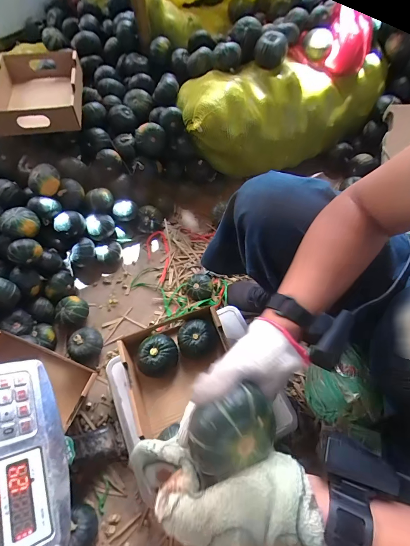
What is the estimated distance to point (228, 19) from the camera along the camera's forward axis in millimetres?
956

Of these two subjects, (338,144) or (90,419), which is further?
(338,144)

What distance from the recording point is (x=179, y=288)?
0.828m

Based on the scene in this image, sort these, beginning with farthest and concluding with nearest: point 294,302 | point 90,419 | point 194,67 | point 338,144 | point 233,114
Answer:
point 338,144 → point 194,67 → point 233,114 → point 90,419 → point 294,302

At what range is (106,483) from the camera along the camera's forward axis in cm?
61.7

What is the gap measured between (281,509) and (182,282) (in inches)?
24.67

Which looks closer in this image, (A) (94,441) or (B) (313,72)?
(A) (94,441)

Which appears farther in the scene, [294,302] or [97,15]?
[97,15]

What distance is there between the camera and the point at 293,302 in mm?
347

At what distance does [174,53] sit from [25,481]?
1.085 meters

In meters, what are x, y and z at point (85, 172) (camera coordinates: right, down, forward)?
(-0.339, -0.285, 0.819)

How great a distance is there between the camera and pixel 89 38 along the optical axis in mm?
914

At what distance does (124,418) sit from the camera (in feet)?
1.968

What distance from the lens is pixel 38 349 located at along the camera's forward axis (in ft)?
2.046

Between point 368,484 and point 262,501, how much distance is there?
102mm

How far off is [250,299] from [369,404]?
0.339 m

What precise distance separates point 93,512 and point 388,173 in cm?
77.1

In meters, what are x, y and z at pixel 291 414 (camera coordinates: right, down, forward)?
(0.176, 0.287, 0.584)

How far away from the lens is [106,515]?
0.588 meters

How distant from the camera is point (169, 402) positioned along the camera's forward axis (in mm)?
610

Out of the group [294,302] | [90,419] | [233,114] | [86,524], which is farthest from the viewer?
[233,114]

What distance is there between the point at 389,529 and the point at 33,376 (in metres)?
0.458

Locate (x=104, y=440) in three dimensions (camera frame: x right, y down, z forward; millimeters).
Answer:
(-213, 354, 610)
